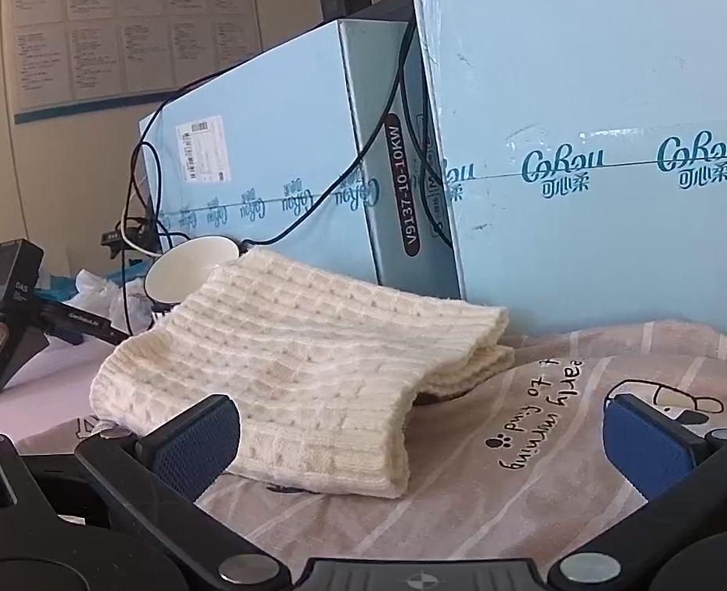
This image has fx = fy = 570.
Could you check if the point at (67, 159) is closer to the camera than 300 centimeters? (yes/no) yes
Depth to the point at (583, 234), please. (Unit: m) 0.344
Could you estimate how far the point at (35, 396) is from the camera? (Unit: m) 0.529
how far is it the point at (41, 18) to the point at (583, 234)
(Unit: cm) 221.4
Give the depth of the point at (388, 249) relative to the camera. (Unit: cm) 47.2
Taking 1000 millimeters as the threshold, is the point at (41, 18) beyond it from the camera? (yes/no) yes
